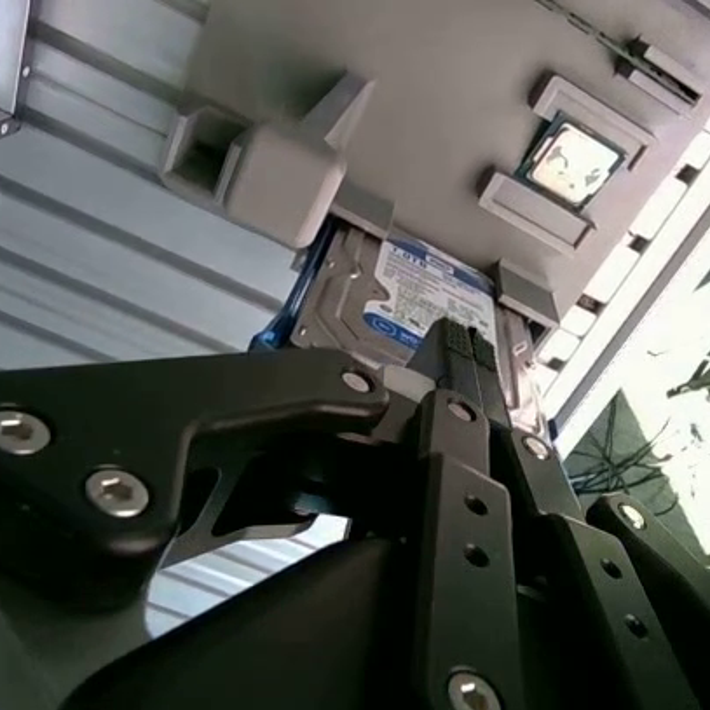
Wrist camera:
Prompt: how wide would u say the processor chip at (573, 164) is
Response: It measures about 3.5 cm.

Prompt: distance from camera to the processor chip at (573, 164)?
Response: It's roughly 32.1 cm from the lens.

